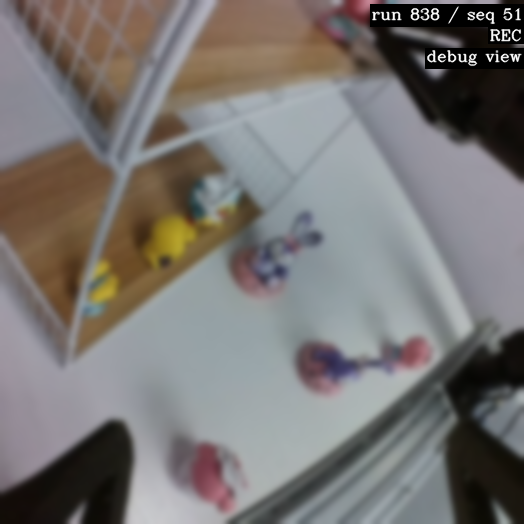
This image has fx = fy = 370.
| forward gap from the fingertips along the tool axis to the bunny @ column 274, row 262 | 30 cm |
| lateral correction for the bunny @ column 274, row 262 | Left |
